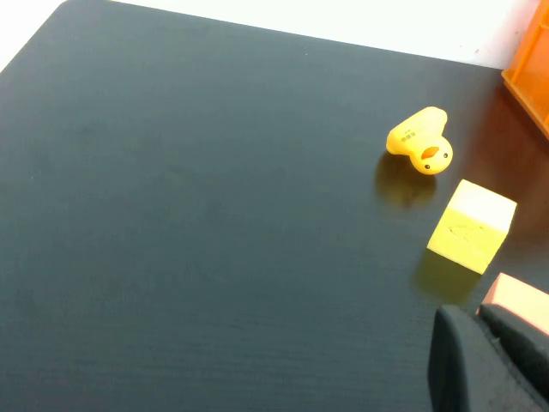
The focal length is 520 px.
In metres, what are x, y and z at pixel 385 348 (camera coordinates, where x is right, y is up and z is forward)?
(0.059, -0.071, 0.272)

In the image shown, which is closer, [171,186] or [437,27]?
[171,186]

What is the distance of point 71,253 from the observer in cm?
28.2

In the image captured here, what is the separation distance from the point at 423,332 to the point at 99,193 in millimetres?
208

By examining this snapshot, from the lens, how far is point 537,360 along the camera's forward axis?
87 mm

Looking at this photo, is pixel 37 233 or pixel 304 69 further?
pixel 304 69

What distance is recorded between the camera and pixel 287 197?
351 mm

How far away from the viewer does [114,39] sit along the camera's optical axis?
1.574 feet

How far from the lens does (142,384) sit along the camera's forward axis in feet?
0.766

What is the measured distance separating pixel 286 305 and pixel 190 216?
3.35 inches

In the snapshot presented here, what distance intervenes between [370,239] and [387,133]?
140 mm

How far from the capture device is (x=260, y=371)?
0.249m

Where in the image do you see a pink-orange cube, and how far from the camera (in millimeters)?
[519,302], 263 millimeters

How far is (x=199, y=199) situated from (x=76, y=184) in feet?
0.249

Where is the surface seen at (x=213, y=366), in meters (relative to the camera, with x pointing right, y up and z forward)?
(-0.028, -0.072, 0.246)

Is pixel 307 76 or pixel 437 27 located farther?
pixel 437 27

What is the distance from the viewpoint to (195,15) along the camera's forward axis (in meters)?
0.554

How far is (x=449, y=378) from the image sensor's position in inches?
3.85
